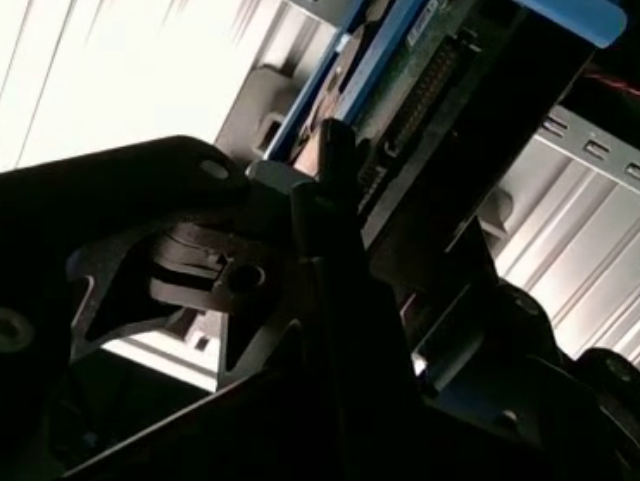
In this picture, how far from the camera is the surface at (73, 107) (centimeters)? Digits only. 46.8
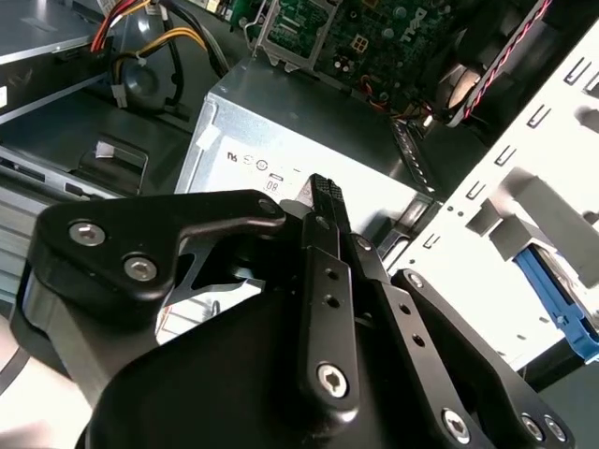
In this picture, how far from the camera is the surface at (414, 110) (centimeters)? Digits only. 31.1
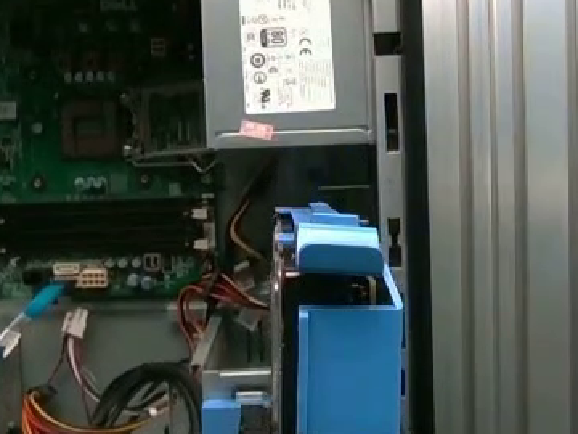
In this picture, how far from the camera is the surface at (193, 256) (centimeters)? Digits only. 44.0
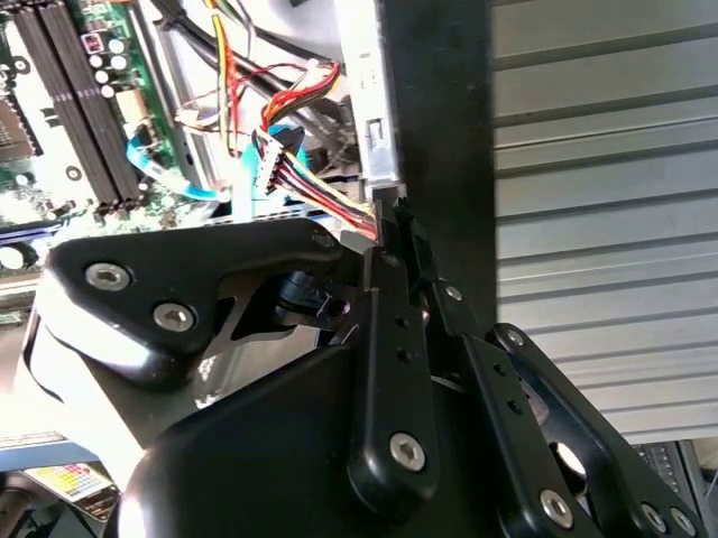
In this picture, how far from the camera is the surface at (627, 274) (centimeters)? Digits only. 38.6
